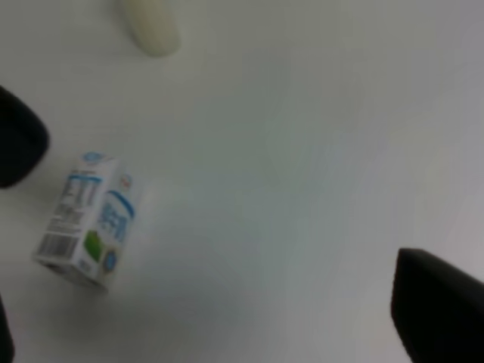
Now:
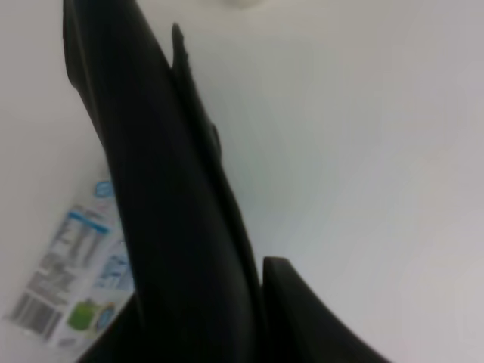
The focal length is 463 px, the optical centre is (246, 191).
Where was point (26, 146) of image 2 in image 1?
hidden
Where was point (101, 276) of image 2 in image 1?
[102, 215]
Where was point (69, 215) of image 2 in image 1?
[70, 178]
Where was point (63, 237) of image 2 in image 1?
[68, 192]
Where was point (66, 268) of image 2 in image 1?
[75, 210]
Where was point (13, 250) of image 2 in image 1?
[24, 244]
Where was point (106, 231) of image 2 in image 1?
[100, 180]
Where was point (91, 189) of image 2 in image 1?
[82, 157]
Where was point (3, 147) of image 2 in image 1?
hidden
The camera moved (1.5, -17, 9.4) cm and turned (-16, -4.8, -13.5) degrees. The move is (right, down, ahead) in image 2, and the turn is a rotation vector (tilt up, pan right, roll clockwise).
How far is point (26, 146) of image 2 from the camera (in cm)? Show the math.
Same point in image 1: hidden, so can't triangulate
Depth by eye ≈ 39.2 cm
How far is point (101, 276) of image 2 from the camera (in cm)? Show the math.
Same point in image 1: (102, 215)
Lens distortion: small
With the camera's turn undone = (102, 215) rotated by (16, 4.8, 13.5) degrees = (153, 55)
Parallax in y = 55 − 276 = -221 px
Pixels from centre = 55 − 191 = -136 px
Depth = (focal length × move down − pixels from centre × move ahead) ÷ parallax = (463 × (-17) − (-136) × 9.4) ÷ (-221) = (-7871 − (-1278.4)) ÷ (-221) = -6592.6 ÷ (-221) = 29.8 cm
